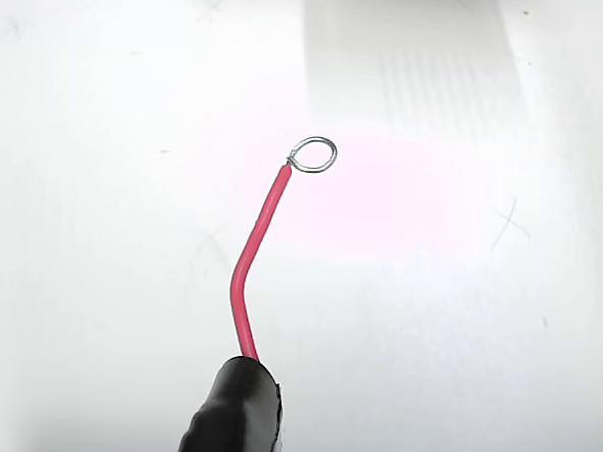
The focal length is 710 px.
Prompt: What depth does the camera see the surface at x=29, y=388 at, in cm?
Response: I'd estimate 24cm.

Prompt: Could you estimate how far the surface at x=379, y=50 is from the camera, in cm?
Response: Around 29cm.

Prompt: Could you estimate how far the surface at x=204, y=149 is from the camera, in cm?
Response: I'd estimate 28cm.

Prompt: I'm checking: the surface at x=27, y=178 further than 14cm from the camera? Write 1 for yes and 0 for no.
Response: 1

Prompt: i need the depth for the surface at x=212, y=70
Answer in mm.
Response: I'd estimate 294mm.

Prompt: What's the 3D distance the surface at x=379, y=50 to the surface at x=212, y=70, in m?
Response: About 0.07m.

